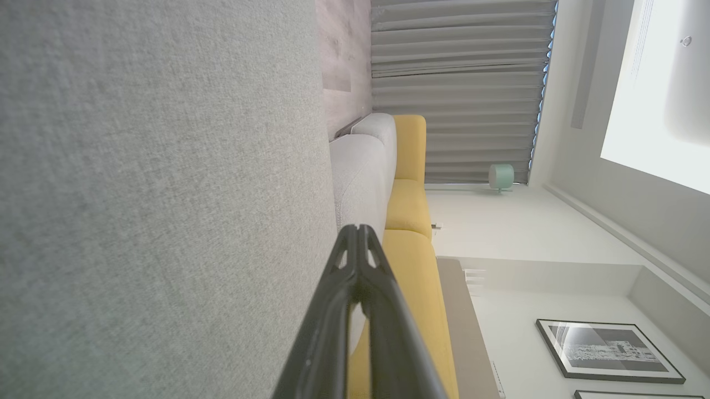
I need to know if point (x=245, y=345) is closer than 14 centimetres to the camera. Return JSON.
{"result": false}

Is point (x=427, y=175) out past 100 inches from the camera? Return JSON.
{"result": true}

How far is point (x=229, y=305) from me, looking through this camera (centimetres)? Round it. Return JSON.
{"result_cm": 17}

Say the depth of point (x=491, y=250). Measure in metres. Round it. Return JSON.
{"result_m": 2.09}

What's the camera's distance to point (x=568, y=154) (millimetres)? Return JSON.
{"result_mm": 3086}

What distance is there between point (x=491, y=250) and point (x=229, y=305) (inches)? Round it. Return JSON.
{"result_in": 89}

